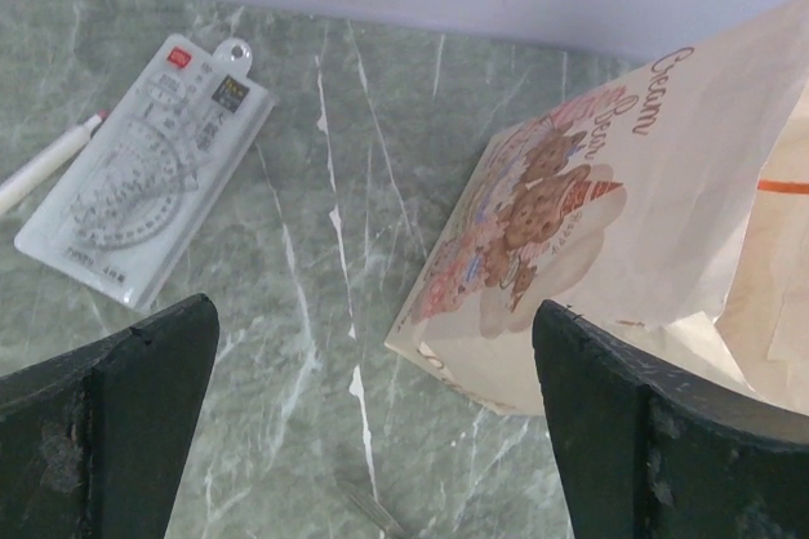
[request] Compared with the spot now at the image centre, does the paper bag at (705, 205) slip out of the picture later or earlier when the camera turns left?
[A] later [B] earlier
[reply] [B] earlier
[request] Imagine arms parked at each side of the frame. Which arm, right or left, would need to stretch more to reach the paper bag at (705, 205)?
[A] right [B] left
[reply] [B] left
